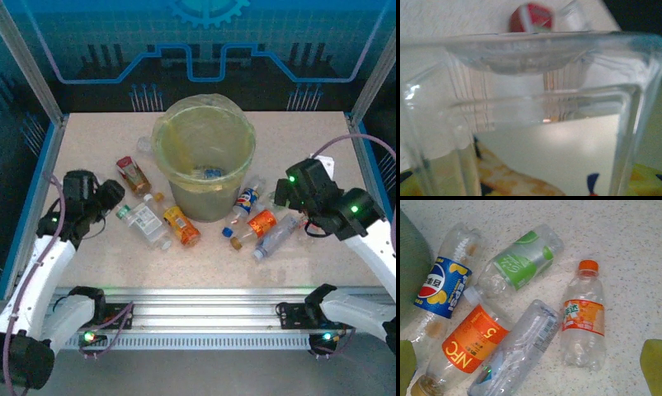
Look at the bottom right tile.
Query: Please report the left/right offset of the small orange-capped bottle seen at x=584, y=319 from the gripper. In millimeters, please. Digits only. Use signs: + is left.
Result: -77
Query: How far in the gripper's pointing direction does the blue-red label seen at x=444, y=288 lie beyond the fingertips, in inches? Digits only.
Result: 7.9
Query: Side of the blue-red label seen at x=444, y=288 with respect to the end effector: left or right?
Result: left
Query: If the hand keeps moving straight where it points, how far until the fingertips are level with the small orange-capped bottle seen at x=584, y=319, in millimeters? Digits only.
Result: 170
